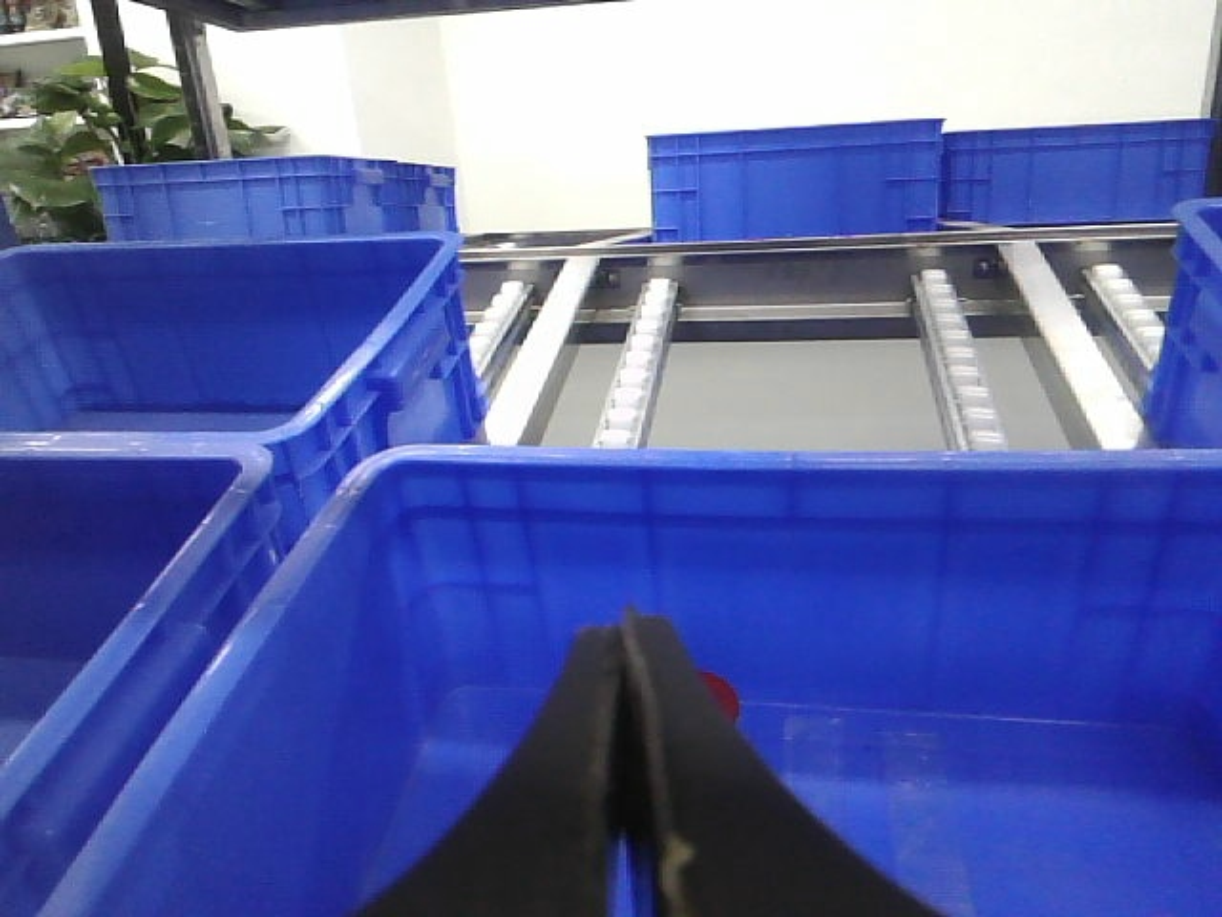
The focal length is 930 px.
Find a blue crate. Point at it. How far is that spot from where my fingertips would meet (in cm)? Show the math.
Where the fingertips would meet: pixel (623, 692), depth ≈ 11.7 cm
Blue crate: pixel (842, 180), depth ≈ 133.1 cm
Forward = object depth − fingertip depth = 133.1 − 11.7 = 121.4 cm
Right of the fingertips ≈ 31.8 cm
Down from the fingertips ≈ -39.7 cm
Distance = √(forward² + right² + down²) = √(121.4² + 31.8² + (-39.7)²) = 131.6 cm
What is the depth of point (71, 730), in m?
0.343
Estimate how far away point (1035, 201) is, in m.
1.547
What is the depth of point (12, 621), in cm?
58.0
